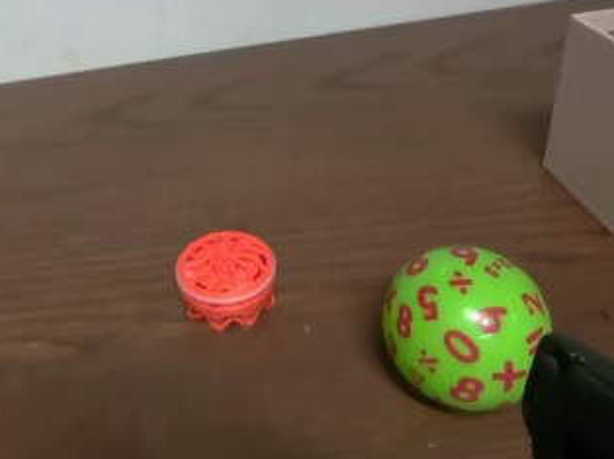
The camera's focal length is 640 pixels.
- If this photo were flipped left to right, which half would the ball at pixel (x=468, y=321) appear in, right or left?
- Left.
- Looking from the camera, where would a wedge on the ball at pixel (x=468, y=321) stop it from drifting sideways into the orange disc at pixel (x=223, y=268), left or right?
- Left.
